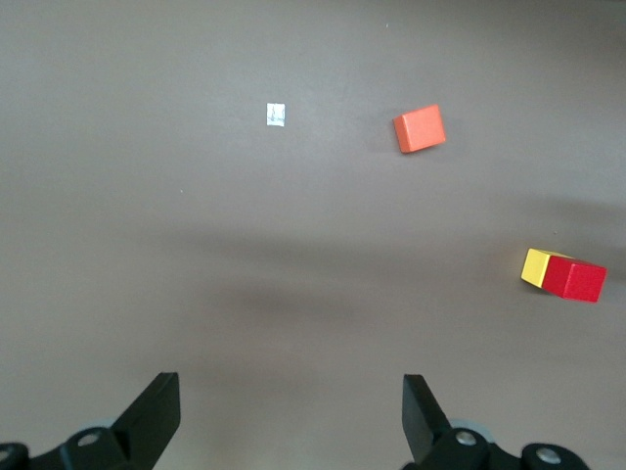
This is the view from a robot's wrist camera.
Query: If this photo were mirrored by mistake, on which side of the red block near [574, 280] would the orange cube near [421, 128] appear, left or right?
Result: right
Query: To push the red block near [574, 280] toward the orange cube near [421, 128], should I put my hand on the right or left side of the red block near [574, 280], as seen from the camera?
Result: right
Query: If fog creeps into the image from the top edge, which of the yellow cube near [534, 266] or the orange cube near [421, 128] is swallowed first?
Result: the orange cube
